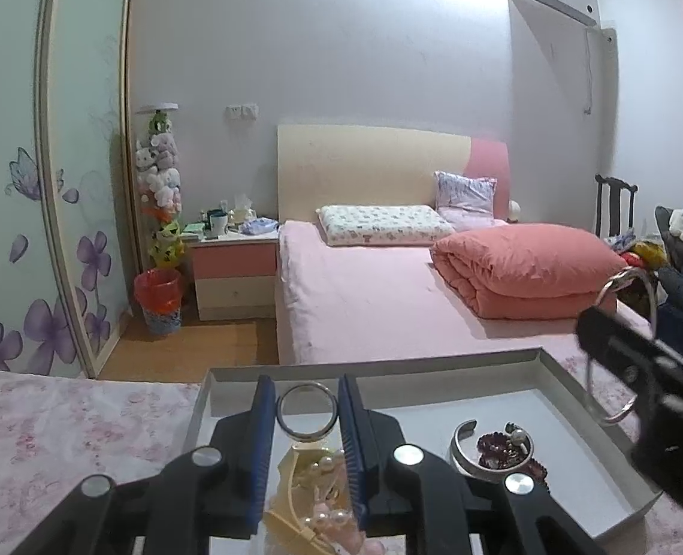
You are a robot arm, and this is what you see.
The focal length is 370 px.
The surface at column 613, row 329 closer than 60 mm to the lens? no
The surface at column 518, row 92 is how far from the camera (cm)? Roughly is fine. It's roughly 207 cm from the lens.
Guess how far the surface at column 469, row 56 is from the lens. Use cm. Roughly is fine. Estimated at 194 cm.
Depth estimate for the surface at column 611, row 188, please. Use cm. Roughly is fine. It's about 197 cm away.
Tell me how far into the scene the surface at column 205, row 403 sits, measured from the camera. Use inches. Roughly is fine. That's 10 in.
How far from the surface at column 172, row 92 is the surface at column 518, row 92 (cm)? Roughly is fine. They're about 218 cm apart.
